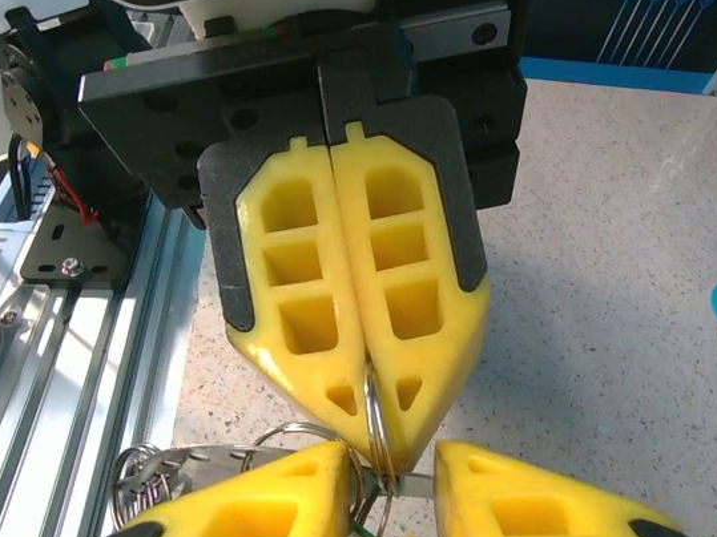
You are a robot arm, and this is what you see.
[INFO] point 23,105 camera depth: 33.4 cm.
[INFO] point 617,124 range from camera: 60.0 cm.
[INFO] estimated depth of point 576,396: 35.9 cm.
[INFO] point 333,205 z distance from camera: 10.2 cm.
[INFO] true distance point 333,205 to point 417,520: 25.4 cm.
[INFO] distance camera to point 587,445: 33.6 cm.
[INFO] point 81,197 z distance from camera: 38.5 cm.
